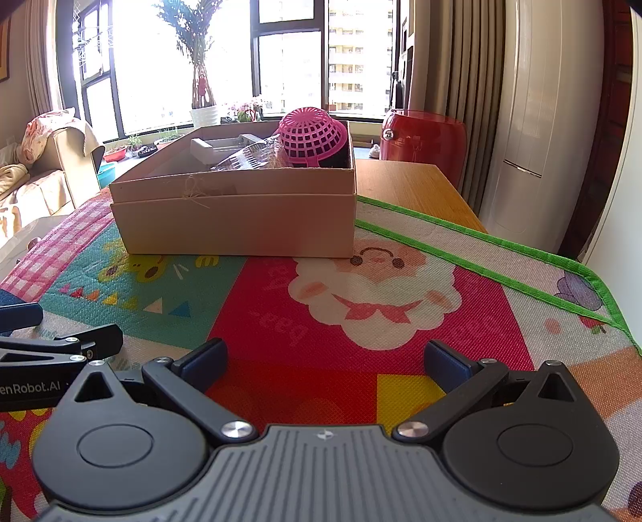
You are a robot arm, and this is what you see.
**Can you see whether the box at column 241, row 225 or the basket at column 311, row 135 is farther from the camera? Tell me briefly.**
Looks like the basket.

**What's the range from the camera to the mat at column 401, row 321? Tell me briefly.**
Around 6.7 inches.

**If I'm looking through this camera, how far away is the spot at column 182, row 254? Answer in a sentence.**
The spot at column 182, row 254 sits about 8.8 inches away.

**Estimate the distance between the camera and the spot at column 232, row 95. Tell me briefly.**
Close to 100.8 inches.

